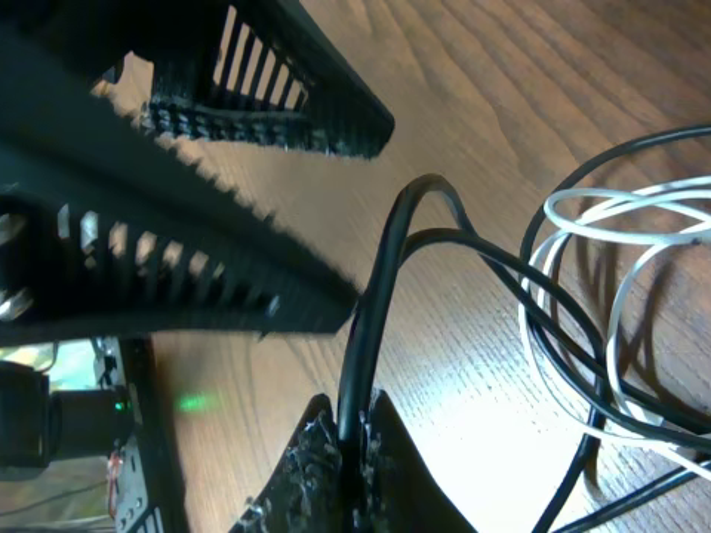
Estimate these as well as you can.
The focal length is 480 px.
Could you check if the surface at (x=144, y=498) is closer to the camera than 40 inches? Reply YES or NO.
YES
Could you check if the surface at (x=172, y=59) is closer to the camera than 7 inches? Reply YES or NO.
YES
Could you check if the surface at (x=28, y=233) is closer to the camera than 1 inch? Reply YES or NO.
NO
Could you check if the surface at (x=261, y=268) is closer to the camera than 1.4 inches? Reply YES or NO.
NO
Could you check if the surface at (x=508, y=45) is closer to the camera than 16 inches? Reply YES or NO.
YES
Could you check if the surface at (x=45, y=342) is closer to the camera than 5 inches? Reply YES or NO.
YES
